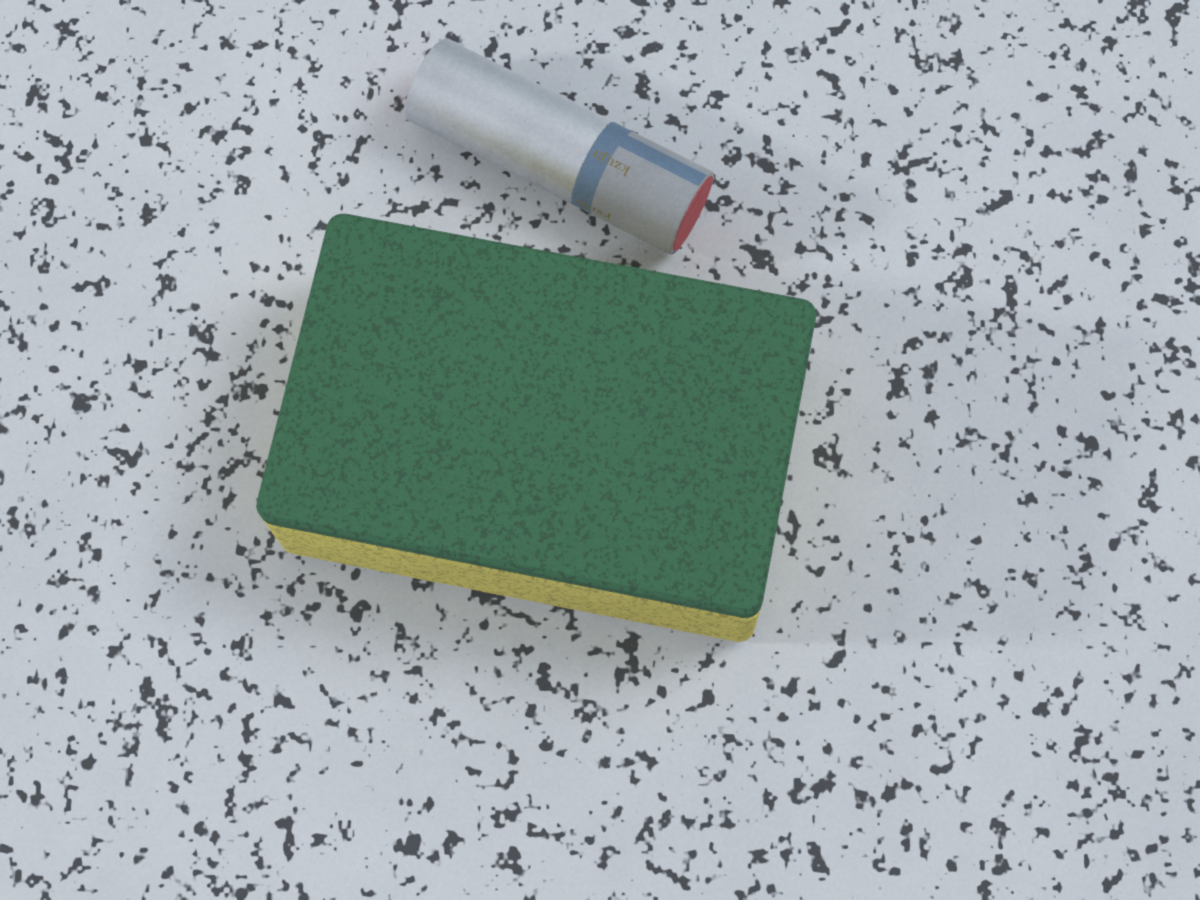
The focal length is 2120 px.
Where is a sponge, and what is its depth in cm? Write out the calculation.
Position in the image: (539, 426)
Endpoints: (288, 380), (786, 473)
Apparent size = √((786 − 288)² + (473 − 380)²) = 507 px
Real size ≈ 10.7 cm
Depth = focal length × real size ÷ apparent size = 2120 × 10.7 ÷ 507 = 44.7 cm
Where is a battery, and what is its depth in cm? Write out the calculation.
Position in the image: (558, 145)
Endpoints: (416, 74), (698, 216)
Apparent size = √((698 − 416)² + (216 − 74)²) = 316 px
Real size ≈ 7.2 cm
Depth = focal length × real size ÷ apparent size = 2120 × 7.2 ÷ 316 = 48.3 cm
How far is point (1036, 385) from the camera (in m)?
0.480
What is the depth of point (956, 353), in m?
0.482
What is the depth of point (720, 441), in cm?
44.2
